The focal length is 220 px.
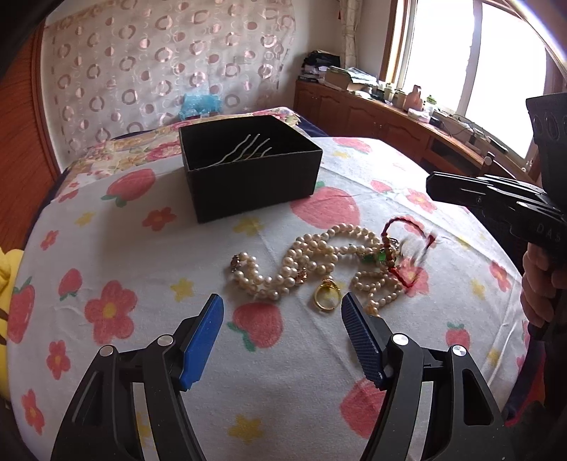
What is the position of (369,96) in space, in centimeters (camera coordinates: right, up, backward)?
(67.5, 112.8, -133.6)

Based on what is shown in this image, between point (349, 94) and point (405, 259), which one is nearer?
point (405, 259)

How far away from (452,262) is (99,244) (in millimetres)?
383

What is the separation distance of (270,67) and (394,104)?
1.181 metres

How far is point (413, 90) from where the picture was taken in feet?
3.561

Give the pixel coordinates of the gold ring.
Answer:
(327, 298)

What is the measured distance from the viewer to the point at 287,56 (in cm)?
156.6

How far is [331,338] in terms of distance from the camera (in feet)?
0.444

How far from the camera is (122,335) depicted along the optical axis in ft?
0.374

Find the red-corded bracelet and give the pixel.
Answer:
(408,245)

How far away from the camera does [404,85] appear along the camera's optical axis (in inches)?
54.77

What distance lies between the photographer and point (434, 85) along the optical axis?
1126 millimetres

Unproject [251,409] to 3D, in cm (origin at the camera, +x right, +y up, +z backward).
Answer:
(-1.8, -9.8, -9.9)

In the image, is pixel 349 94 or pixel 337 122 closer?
pixel 349 94

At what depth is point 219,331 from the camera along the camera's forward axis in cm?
13.1

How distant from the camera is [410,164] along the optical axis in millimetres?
359

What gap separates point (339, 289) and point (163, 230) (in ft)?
0.541

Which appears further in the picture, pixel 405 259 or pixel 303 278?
pixel 405 259

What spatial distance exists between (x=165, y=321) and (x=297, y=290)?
9.9cm
